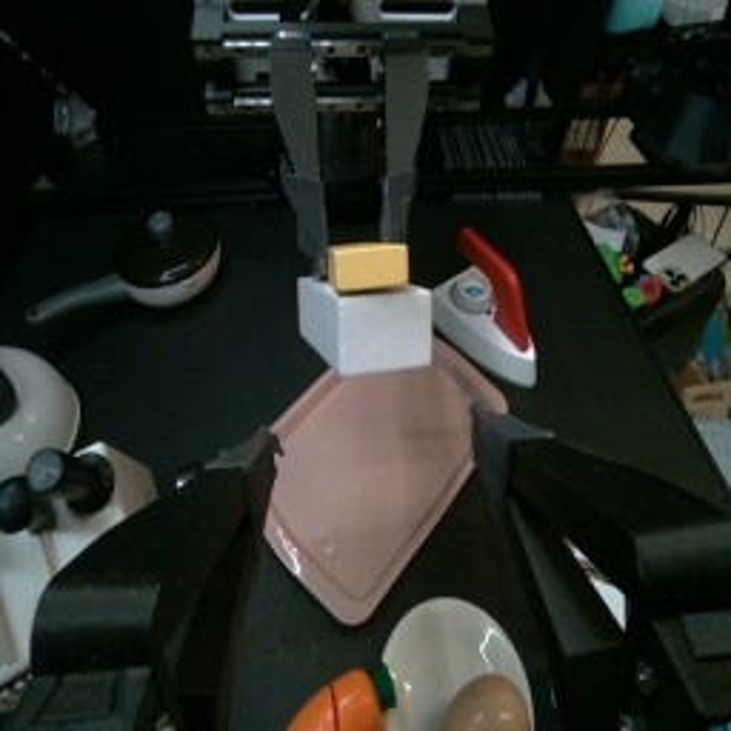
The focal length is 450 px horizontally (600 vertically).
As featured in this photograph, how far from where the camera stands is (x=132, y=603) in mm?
70

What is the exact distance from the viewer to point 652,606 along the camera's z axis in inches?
2.83

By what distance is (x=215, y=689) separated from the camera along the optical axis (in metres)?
0.10

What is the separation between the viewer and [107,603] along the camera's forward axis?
0.07 m

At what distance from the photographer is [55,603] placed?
7.0 centimetres

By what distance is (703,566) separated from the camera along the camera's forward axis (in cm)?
7.3
